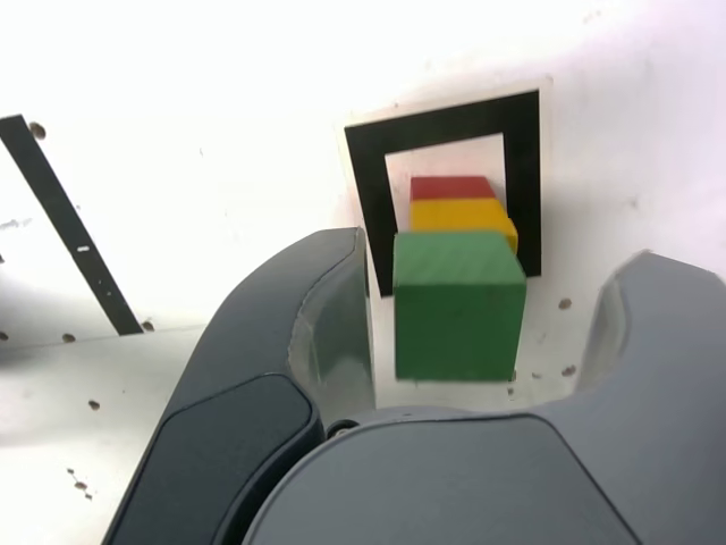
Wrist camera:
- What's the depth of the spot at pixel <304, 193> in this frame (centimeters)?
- Roughly 25.0 cm.
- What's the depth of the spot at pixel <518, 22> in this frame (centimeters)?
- Roughly 20.2 cm.
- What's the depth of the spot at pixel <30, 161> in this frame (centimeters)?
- Roughly 25.2 cm.
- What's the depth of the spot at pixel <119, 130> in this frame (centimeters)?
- Roughly 23.9 cm.
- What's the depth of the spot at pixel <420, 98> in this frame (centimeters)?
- Roughly 22.1 cm.
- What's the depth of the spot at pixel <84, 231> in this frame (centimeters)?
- Roughly 27.2 cm.
